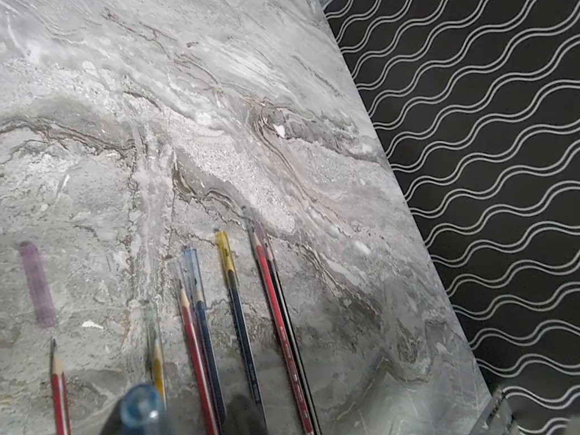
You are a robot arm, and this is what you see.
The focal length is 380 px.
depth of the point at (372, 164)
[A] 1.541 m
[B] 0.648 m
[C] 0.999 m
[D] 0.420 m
B

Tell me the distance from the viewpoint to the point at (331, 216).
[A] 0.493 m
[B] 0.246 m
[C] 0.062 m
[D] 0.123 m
A

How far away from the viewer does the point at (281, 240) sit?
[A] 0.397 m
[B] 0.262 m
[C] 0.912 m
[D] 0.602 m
A

